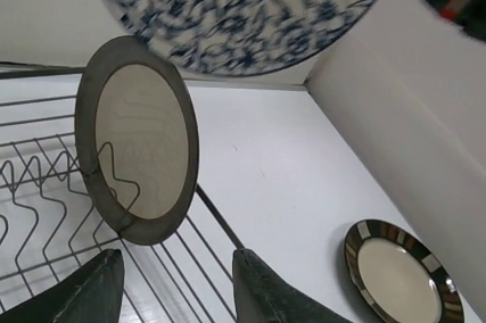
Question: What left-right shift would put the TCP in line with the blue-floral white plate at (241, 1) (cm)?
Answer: Probably 3.8 cm to the right.

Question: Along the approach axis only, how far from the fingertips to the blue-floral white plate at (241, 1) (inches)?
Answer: Approx. 7.8 in.

